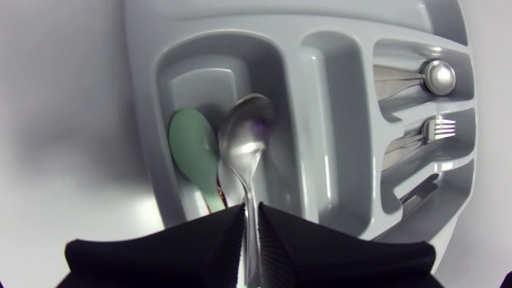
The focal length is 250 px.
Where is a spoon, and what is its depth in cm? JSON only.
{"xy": [246, 126], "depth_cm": 11.4}
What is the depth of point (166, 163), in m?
0.10
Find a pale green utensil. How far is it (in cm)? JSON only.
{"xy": [191, 132], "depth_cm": 11.5}
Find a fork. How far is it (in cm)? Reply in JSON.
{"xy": [438, 129], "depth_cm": 23.5}
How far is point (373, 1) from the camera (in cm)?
18.5
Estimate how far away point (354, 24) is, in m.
0.12
